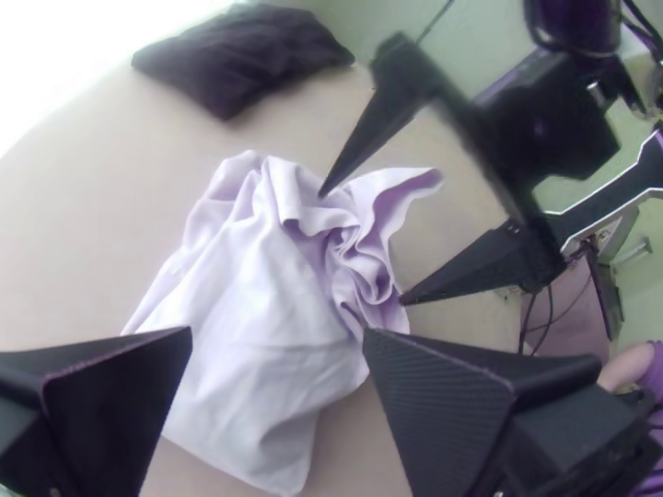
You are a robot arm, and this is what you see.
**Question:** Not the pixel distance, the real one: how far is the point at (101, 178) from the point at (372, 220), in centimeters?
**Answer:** around 26.1 centimeters

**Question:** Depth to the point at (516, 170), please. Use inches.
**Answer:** around 5.8 inches

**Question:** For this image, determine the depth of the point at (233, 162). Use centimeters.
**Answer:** around 27.9 centimeters

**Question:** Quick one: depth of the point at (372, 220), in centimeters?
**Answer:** around 24.4 centimeters

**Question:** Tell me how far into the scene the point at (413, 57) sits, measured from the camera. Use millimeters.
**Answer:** around 138 millimeters

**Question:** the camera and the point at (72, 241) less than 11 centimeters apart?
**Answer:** no

